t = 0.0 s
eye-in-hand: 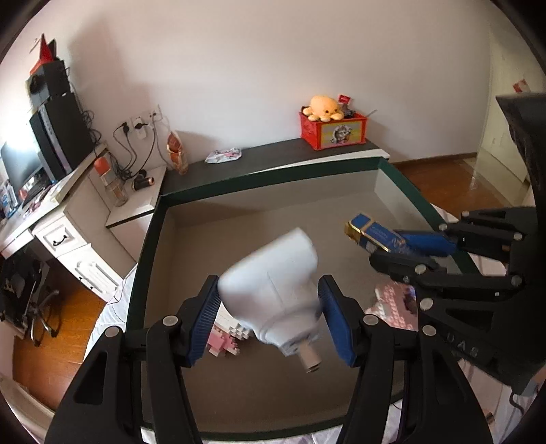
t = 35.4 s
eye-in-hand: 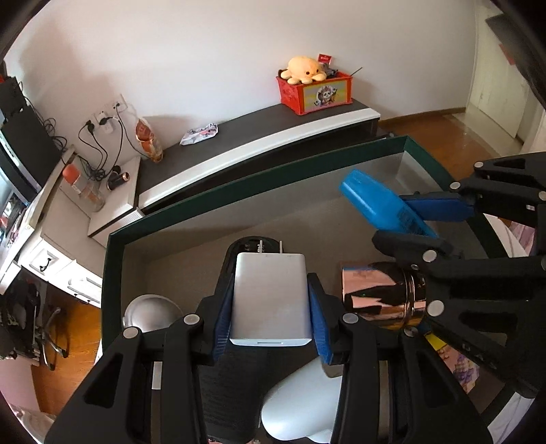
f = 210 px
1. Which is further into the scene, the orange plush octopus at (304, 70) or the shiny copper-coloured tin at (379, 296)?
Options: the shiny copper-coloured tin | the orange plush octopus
the orange plush octopus
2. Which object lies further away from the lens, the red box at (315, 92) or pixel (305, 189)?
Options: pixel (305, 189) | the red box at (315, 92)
the red box at (315, 92)
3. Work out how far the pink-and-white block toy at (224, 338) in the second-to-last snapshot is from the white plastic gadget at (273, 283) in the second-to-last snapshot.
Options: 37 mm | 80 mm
80 mm
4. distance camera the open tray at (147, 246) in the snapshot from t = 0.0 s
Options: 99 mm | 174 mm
174 mm
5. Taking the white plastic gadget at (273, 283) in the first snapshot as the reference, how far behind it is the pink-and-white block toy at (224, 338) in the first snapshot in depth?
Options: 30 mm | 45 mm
45 mm
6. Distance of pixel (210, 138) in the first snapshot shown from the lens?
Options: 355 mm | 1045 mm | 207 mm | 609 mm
1045 mm
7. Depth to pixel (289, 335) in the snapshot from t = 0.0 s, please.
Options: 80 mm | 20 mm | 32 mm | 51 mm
80 mm
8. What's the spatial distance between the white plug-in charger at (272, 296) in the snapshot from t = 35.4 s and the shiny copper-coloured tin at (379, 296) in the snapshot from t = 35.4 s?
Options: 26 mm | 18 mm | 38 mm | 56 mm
56 mm
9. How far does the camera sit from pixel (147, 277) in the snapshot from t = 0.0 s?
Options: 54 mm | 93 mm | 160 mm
160 mm
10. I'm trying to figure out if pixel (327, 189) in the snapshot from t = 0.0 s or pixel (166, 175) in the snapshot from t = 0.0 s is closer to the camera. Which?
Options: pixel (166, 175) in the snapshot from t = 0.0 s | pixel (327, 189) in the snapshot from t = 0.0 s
pixel (327, 189) in the snapshot from t = 0.0 s
